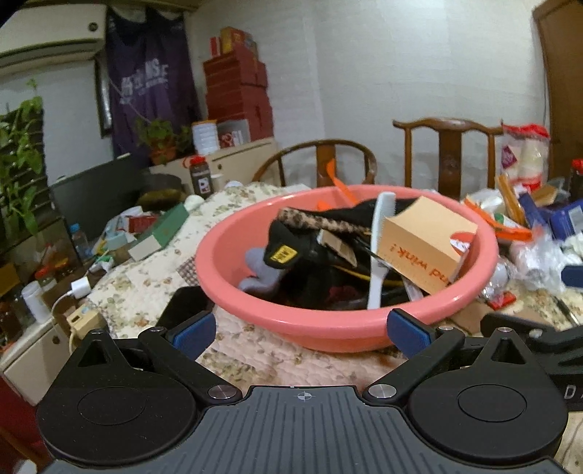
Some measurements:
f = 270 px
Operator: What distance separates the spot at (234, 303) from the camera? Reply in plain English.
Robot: Depth: 207 mm.
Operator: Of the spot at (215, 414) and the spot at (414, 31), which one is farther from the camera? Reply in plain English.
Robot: That would be the spot at (414, 31).
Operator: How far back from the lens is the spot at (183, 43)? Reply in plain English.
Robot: It's about 1384 mm away.
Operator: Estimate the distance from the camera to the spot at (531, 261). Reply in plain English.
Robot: About 291 mm from the camera.
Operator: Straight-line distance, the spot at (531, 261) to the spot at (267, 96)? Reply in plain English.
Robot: approx 1687 mm
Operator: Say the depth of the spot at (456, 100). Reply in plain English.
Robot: 1136 mm, roughly.
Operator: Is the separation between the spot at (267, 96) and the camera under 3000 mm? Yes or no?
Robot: yes
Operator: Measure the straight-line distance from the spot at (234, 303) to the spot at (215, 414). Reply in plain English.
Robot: My estimate is 160 mm.
